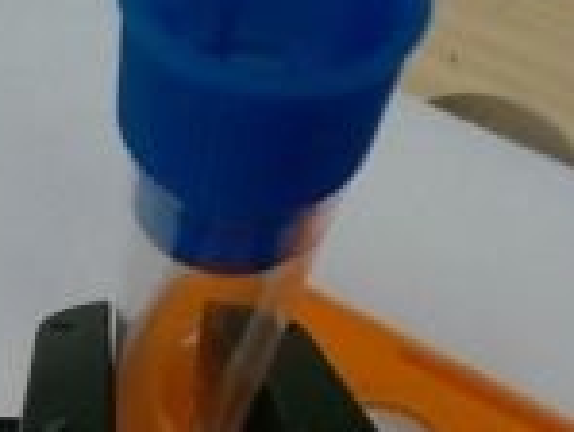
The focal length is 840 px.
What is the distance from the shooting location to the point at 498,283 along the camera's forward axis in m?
0.201

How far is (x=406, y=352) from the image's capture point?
129 millimetres

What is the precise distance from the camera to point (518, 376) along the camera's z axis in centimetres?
18.7

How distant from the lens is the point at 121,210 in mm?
196

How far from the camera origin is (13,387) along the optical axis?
0.536 ft

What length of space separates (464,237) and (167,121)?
0.167 m

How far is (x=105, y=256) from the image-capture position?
7.36 inches

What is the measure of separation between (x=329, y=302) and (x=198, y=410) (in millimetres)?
61

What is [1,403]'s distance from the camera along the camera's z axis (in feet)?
0.528

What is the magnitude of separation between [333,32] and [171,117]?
0.014 metres

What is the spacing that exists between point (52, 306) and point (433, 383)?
0.087 meters

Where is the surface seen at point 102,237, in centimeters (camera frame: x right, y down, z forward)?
(-4.2, 0.5, 19.0)

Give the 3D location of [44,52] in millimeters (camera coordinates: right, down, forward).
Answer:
(-65, -45, 223)

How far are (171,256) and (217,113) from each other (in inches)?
0.55

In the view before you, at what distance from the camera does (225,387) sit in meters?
0.070

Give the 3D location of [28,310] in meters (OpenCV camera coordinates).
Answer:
(-0.056, 0.020, 0.175)

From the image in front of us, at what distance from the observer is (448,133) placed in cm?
22.7
